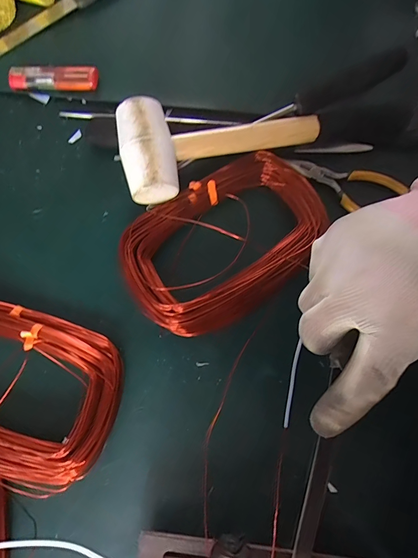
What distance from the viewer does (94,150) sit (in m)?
0.337

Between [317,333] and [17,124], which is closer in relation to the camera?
[317,333]

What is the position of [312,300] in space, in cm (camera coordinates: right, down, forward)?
(6.2, 1.3, 20.8)

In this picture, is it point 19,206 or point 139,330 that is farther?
point 19,206

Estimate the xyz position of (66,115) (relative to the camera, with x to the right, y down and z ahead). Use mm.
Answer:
(-144, -166, 351)

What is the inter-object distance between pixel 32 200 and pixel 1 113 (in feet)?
0.352

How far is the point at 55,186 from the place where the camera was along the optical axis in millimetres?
337

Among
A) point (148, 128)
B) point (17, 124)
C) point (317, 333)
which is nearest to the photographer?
point (317, 333)

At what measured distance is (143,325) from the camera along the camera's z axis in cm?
30.1

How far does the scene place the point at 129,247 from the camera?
0.294 metres

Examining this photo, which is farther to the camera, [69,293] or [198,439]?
[69,293]

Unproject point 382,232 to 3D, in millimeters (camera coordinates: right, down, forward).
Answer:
(94, -25, 188)

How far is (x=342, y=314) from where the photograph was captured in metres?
0.183

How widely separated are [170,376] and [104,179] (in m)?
0.193

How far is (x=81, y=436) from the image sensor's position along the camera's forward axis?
0.267 m

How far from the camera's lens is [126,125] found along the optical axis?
0.284 m

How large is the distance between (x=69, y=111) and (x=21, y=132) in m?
0.053

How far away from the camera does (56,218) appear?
1.083ft

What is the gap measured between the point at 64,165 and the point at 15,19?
187 millimetres

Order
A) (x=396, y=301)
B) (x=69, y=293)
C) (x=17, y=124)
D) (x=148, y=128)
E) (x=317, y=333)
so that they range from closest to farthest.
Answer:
(x=396, y=301), (x=317, y=333), (x=148, y=128), (x=69, y=293), (x=17, y=124)

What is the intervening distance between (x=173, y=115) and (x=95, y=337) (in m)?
0.221

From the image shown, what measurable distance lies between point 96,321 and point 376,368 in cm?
22.6

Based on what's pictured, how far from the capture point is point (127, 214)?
0.323 m
